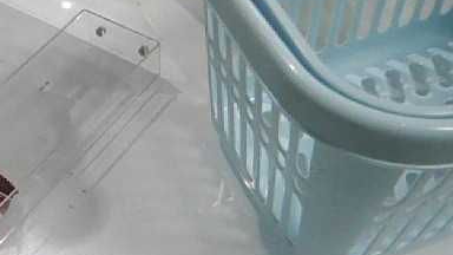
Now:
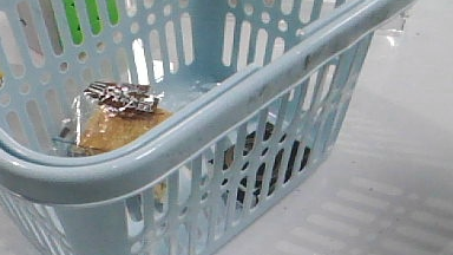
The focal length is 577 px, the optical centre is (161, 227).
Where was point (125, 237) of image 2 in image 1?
[379, 204]
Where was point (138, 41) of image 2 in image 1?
out of view
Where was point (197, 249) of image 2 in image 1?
[428, 233]
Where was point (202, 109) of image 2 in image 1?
out of view
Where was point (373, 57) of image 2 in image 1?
out of view
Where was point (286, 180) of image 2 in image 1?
out of view
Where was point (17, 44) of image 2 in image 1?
out of view
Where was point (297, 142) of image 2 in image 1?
out of view
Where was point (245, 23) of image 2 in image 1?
out of view
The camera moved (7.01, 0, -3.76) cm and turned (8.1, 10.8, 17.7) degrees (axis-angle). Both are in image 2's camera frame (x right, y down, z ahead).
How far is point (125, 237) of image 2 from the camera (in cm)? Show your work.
Same point in image 1: (379, 204)
Lens distortion: small
Corrected for the turn = (379, 204) rotated by (-8.1, -10.8, -17.7) degrees = (259, 238)
Disparity in x = 259 - 125 = 134 px
Pixels from centre = 259 - 161 = 98 px
Depth = (focal length * move right - pixels from centre * move ahead) / disparity = (577 * 7.01 - 98 * (-3.76)) / 134 = (4044.77 - (-368.48)) / 134 = 4413.25 / 134 = 32.9 cm
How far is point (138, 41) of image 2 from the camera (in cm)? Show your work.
Same point in image 1: out of view, so can't triangulate
Depth: about 51.7 cm
